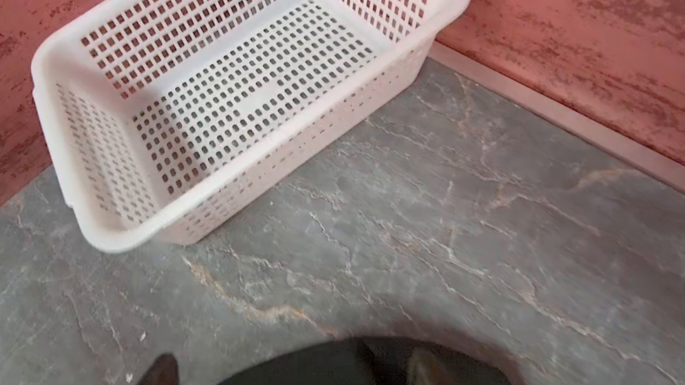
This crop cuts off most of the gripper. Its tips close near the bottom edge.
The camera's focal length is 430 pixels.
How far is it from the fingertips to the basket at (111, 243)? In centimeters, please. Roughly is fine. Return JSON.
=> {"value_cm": 22}
